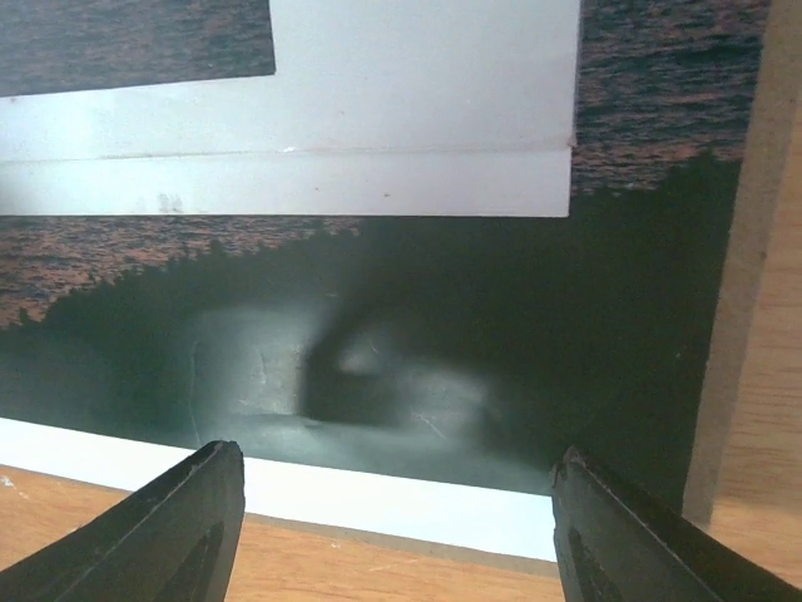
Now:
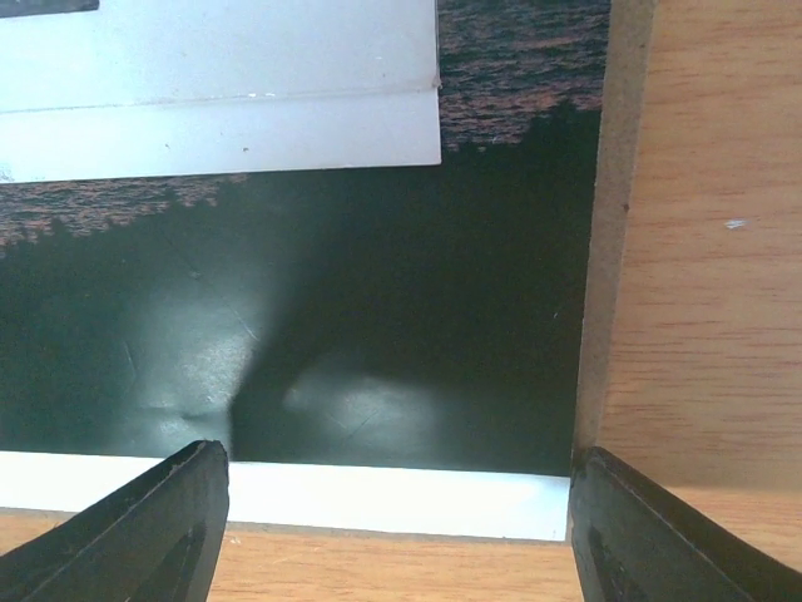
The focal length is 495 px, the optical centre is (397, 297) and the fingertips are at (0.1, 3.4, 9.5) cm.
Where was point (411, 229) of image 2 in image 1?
[536, 267]
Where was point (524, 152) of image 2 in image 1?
[659, 198]
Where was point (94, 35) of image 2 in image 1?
[268, 95]
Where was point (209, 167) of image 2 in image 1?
[352, 209]
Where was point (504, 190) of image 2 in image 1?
[635, 232]
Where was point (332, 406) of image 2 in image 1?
[431, 421]
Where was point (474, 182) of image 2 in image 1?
[605, 224]
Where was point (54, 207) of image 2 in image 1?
[214, 230]
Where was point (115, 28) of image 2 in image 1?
[287, 89]
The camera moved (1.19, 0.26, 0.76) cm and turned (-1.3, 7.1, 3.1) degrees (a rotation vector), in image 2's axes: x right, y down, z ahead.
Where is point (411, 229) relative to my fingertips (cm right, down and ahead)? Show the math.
In image 1: (536, 267)
Lens distortion: small
With the camera's turn undone = (536, 267) rotated by (1.3, -7.1, -3.1) degrees = (470, 251)
Parallax in x = 470 - 411 = 59 px
Pixels from centre = 470 - 397 = 73 px
Depth = (focal length · move right - pixels from centre · move ahead) / parallax = (495 · 1.19 - 73 · 0.76) / 59 = (589.05 - 55.48) / 59 = 533.57 / 59 = 9.0 cm
Right of the camera = (x - centre x) · depth / focal length = (411 - 397) · 9.0 / 495 = 0.3 cm
Down from the camera = (y - centre y) · depth / focal length = (229 - 297) · 9.0 / 495 = -1.2 cm
Offset = (right, down, depth) - fingertips = (0.3, -1.2, 9.0) - (0.1, 3.4, 9.5) = (0.2, -4.6, -0.5) cm
Would closing now pinch that exact spot? no
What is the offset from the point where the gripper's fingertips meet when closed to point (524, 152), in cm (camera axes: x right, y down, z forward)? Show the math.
In image 1: (659, 198)
Lens distortion: small
With the camera's turn undone = (659, 198) rotated by (1.3, -7.1, -3.1) degrees = (580, 180)
Parallax in x = 580 - 524 = 56 px
Pixels from centre = 580 - 397 = 183 px
Depth = (focal length · move right - pixels from centre · move ahead) / parallax = (495 · 1.19 - 183 · 0.76) / 56 = (589.05 - 139.08) / 56 = 449.97 / 56 = 8.0 cm
Right of the camera = (x - centre x) · depth / focal length = (524 - 397) · 8.0 / 495 = 2.1 cm
Down from the camera = (y - centre y) · depth / focal length = (152 - 297) · 8.0 / 495 = -2.3 cm
Offset = (right, down, depth) - fingertips = (2.1, -2.3, 8.0) - (0.1, 3.4, 9.5) = (2.0, -5.7, -1.5) cm
Would closing now pinch that exact spot? no
